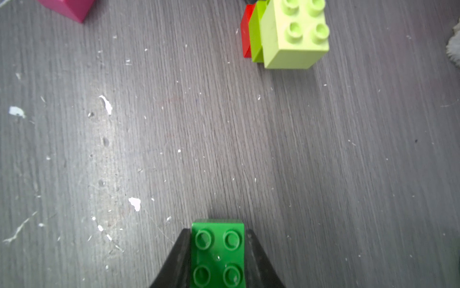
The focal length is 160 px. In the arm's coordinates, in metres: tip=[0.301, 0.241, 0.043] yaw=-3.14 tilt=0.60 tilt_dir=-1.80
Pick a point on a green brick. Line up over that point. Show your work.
Green brick: pixel (218, 236)
Where the gripper would land: (224, 237)
Gap right in the picture ≈ -0.004 m
Gap up in the picture ≈ 0.002 m
Picture right, in the arm's axes = (cos(yaw), sin(yaw)) = (cos(-3.14), sin(-3.14)) = (-1.000, -0.002)
Picture up, in the arm's axes = (-sin(yaw), cos(yaw)) = (0.002, -1.000)
Move = gap right × picture right + gap up × picture up = -0.004 × (-1.000, -0.002) + 0.002 × (0.002, -1.000) = (0.004, -0.002) m
Goal = tip + move = (0.301, 0.241) + (0.004, -0.002) = (0.305, 0.239) m
Length of the move = √(0.004² + (-0.002)²) = 0.004 m
Already lined up (within 0.02 m)? 0.004 < 0.02, so yes
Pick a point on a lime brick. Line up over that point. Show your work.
Lime brick: pixel (253, 39)
Where the gripper would land: (224, 237)
Gap right in the picture ≈ 0.022 m
Gap up in the picture ≈ 0.129 m
Picture right, in the arm's axes = (cos(yaw), sin(yaw)) = (cos(-3.14), sin(-3.14)) = (-1.000, -0.002)
Picture up, in the arm's axes = (-sin(yaw), cos(yaw)) = (0.002, -1.000)
Move = gap right × picture right + gap up × picture up = 0.022 × (-1.000, -0.002) + 0.129 × (0.002, -1.000) = (-0.022, -0.129) m
Goal = tip + move = (0.301, 0.241) + (-0.022, -0.129) = (0.279, 0.112) m
Length of the move = √((-0.022)² + (-0.129)²) = 0.131 m
Already lined up (within 0.02 m)? 0.131 ≥ 0.02, so no
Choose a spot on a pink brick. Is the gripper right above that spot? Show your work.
Pink brick: pixel (74, 9)
Where the gripper would land: (224, 237)
Gap right in the picture ≈ -0.113 m
Gap up in the picture ≈ 0.148 m
Picture right, in the arm's axes = (cos(yaw), sin(yaw)) = (cos(-3.14), sin(-3.14)) = (-1.000, -0.002)
Picture up, in the arm's axes = (-sin(yaw), cos(yaw)) = (0.002, -1.000)
Move = gap right × picture right + gap up × picture up = -0.113 × (-1.000, -0.002) + 0.148 × (0.002, -1.000) = (0.113, -0.148) m
Goal = tip + move = (0.301, 0.241) + (0.113, -0.148) = (0.414, 0.093) m
Length of the move = √(0.113² + (-0.148)²) = 0.186 m
Lined up (within 0.02 m)? 0.186 ≥ 0.02, so no
